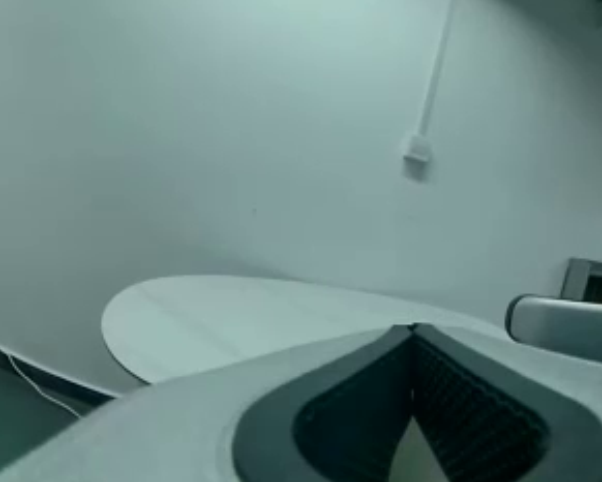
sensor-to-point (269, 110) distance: 102 cm.
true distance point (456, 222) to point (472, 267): 23 cm.
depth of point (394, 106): 102 cm.
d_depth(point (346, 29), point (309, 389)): 86 cm.
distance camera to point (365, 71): 98 cm.
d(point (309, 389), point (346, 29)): 116 cm.
